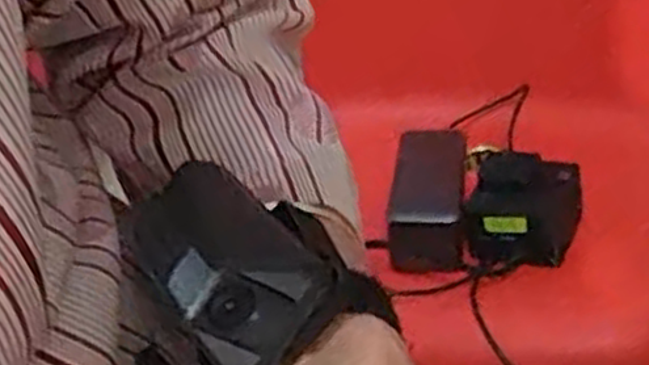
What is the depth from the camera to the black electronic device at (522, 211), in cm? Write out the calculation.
Opposite edges: (504, 149), (504, 273)
Real span across the view ≈ 9.2 cm
Span in pixels = 273 - 149 = 124 px
Focal length ≈ 900 px
Depth = focal length * real span / span in pixels = 900 * 9.2 / 124 = 66.8 cm
